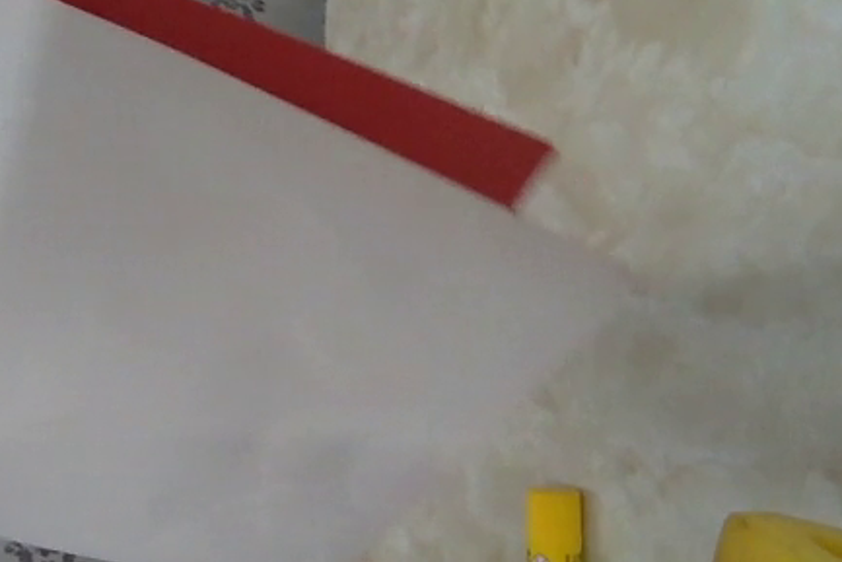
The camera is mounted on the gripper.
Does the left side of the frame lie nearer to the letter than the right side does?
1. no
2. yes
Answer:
2.
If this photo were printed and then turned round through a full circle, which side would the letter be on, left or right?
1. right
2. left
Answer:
2.
